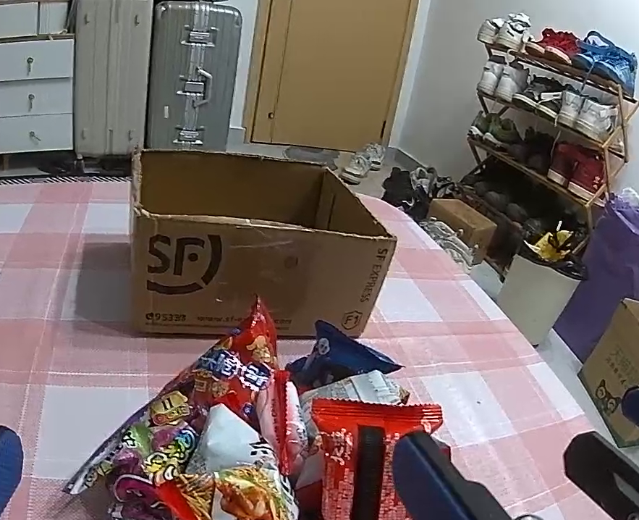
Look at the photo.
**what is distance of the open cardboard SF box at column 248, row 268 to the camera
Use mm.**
That's 413 mm.

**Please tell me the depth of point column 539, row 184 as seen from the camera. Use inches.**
Approximately 82 in.

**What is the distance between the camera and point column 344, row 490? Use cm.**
Somewhere near 23 cm.

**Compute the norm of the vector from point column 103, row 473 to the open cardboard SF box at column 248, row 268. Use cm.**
I get 23 cm.

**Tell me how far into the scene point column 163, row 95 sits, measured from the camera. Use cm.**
I'd estimate 196 cm.

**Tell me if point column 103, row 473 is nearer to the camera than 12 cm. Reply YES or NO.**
NO.

